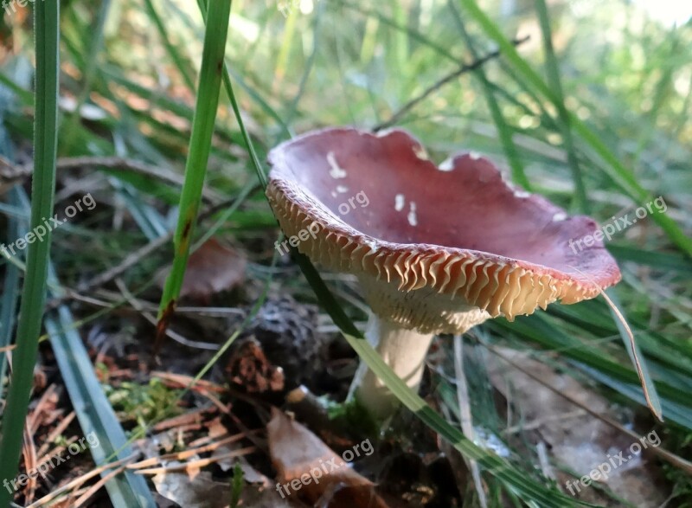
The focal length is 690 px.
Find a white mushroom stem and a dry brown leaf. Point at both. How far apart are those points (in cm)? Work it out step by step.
White mushroom stem: at (394, 356), depth ~ 15.6 cm
Dry brown leaf: at (213, 270), depth ~ 19.1 cm
Difference across the image ~ 5.2 cm
Depth difference = 19.1 - 15.6 = 3.5 cm
Distance = sqrt(difference across the image**2 + depth difference**2) = sqrt(5.2**2 + 3.5**2) = 6.3 cm
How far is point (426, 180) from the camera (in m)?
0.174
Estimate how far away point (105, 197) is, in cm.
22.6
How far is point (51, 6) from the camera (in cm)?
11.5
